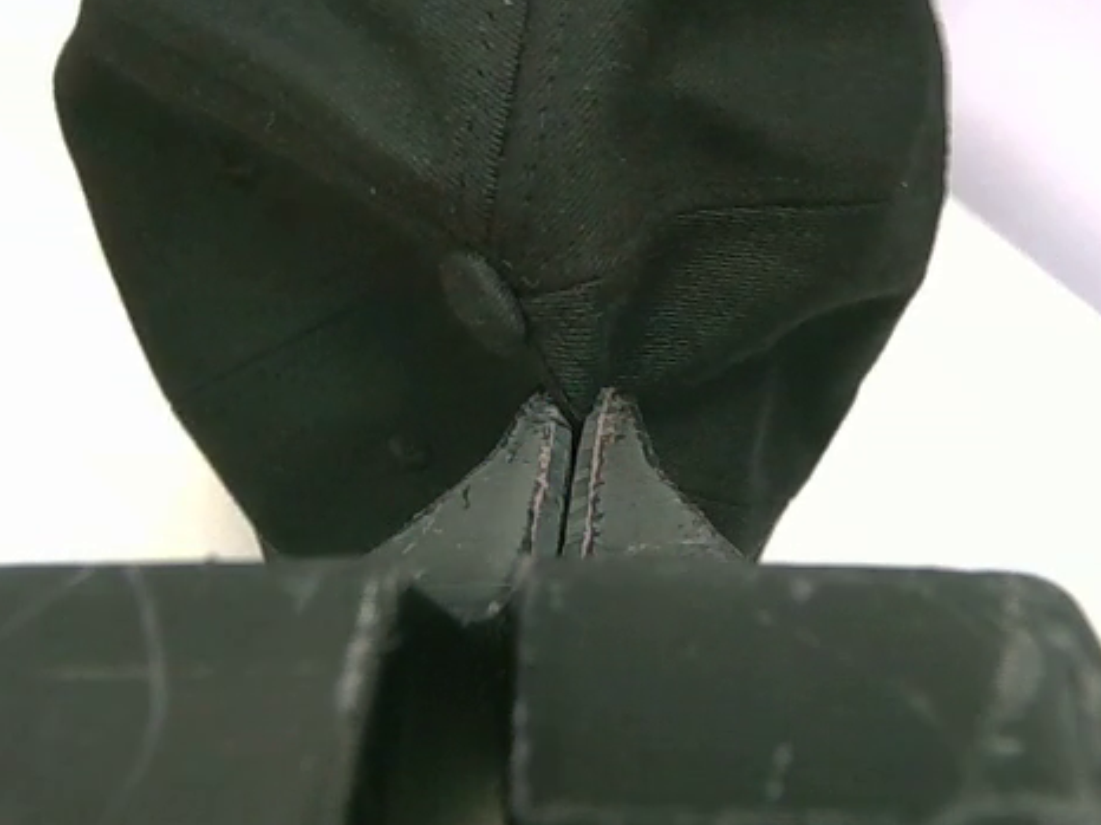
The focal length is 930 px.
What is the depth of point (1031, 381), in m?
0.548
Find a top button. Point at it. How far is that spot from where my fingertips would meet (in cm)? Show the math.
Where the fingertips would meet: at (589, 411), depth: about 14.9 cm
Top button: at (478, 294), depth: about 13.8 cm
Ahead = object depth - fingertip depth = 13.8 - 14.9 = -1.1 cm
Right of the fingertips: about -1.6 cm
Down from the fingertips: about -1.9 cm
Total distance = sqrt(ahead^2 + right^2 + down^2) = sqrt((-1.1)^2 + (-1.6)^2 + (-1.9)^2) = 2.7 cm
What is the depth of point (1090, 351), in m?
0.572
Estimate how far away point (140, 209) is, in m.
0.171
